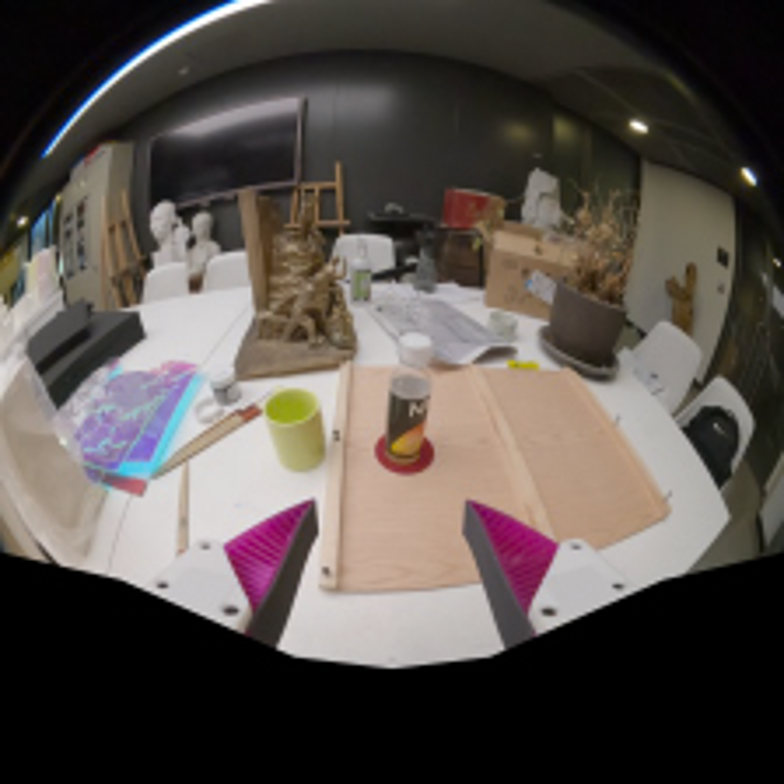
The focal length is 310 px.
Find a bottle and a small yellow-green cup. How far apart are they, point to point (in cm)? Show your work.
Bottle: at (411, 386), depth ~ 37.2 cm
Small yellow-green cup: at (299, 442), depth ~ 38.6 cm
Gap across the image ~ 16.3 cm
Depth gap = 38.6 - 37.2 = 1.4 cm
Straight-line distance = sqrt(gap across the image**2 + depth gap**2) = sqrt(16.3**2 + 1.4**2) = 16.4 cm
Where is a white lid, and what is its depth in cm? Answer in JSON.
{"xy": [414, 348], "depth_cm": 35.1}
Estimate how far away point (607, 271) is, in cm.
62.7
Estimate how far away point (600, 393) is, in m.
0.63
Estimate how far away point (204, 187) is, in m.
1.70
